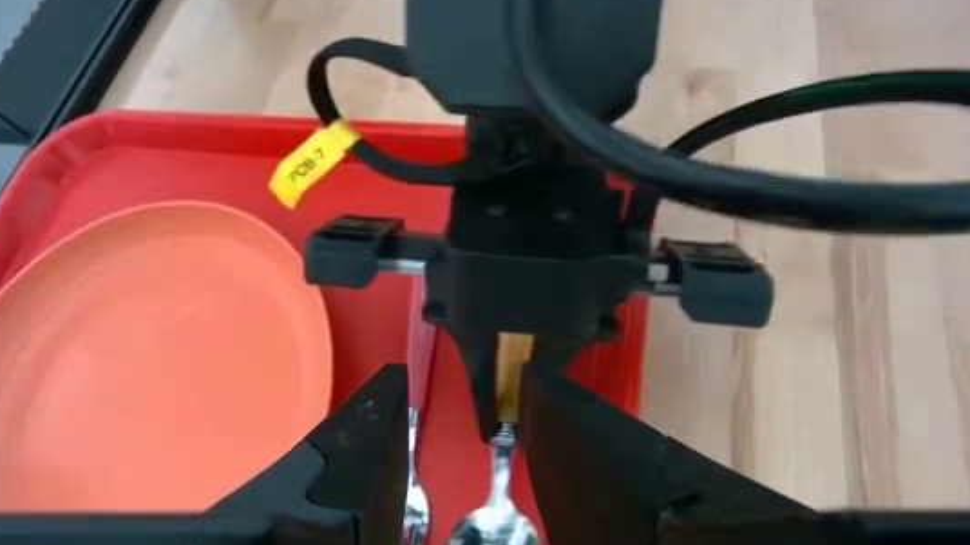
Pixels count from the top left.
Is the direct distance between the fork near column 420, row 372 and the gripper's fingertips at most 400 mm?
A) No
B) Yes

B

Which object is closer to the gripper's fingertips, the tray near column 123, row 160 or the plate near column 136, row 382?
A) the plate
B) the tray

A

